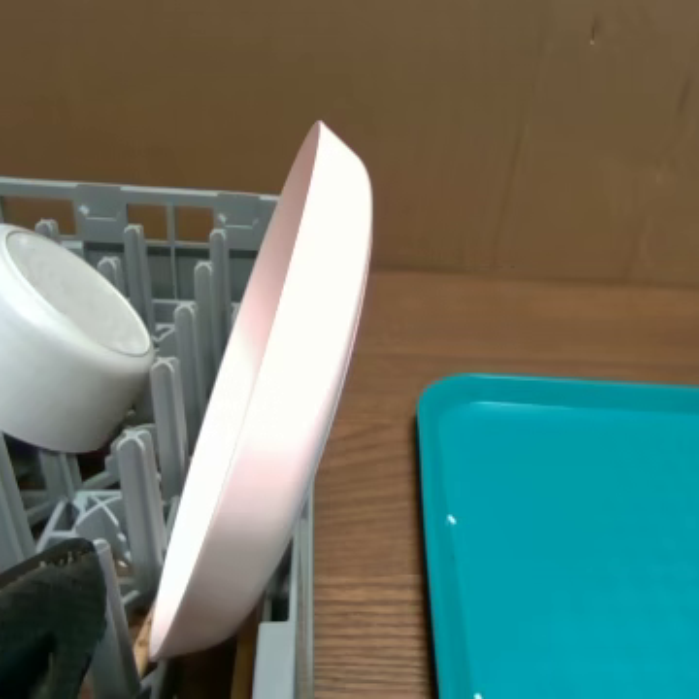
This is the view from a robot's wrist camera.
Does the white plate located at (294, 336) lie left or right of the jaws? left
To line the tool tip up with the white plate located at (294, 336), do you move up or down in the image? up
Give the along-axis distance from the fingertip plane to the white plate located at (294, 336). Measure in m. Leave out the unit. 0.058
